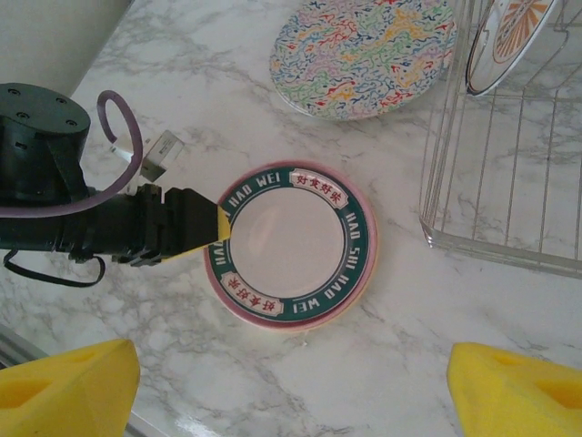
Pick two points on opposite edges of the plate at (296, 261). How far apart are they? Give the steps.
Real span ≈ 19.4 cm
Edges: (269, 327), (317, 164)
Span in the image = √((317 - 269)² + (327 - 164)²) = 170 px
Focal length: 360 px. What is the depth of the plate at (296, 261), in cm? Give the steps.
Distance from the camera = focal length · real span / span in the image = 360 · 19.4 / 170 = 41.1 cm
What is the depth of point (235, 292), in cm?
39.9
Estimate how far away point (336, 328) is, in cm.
38.9
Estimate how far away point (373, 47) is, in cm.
49.3
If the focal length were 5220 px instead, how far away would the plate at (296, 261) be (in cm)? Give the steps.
Distance from the camera = focal length · real span / span in the image = 5220 · 19.4 / 170 = 595.7 cm
